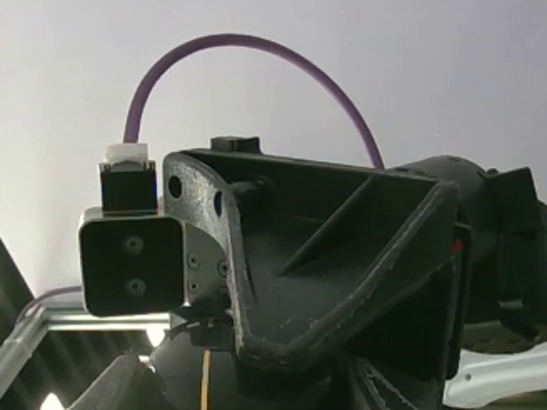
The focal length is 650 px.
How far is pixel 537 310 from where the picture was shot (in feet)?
1.007

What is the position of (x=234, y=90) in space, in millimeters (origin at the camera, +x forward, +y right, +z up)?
(722, -43, 122)

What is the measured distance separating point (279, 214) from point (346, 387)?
81 millimetres

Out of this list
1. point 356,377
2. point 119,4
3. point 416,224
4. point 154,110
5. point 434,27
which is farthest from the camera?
point 154,110

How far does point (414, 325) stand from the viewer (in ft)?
0.627

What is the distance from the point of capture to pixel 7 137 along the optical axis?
2.685 ft

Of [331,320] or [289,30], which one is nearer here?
[331,320]

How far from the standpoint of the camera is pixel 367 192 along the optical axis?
0.595 feet

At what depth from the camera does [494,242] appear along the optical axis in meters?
0.295

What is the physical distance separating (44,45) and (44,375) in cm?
249.8

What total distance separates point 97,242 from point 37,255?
72.4 cm

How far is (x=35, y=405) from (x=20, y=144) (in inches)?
94.43

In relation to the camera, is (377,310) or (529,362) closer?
(377,310)

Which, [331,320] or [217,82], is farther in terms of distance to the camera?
[217,82]

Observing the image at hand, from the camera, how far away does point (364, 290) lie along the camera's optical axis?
143 millimetres

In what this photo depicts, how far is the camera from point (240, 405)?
0.421ft

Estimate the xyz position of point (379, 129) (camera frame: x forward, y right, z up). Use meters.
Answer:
(0.710, 0.112, 0.079)

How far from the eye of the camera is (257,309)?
0.446ft

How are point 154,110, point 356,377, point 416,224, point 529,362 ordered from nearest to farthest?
point 356,377, point 416,224, point 529,362, point 154,110

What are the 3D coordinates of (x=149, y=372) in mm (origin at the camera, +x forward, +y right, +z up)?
(136, -27, -36)

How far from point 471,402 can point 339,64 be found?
356mm

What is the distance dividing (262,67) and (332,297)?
0.581m

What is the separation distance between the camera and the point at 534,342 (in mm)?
316
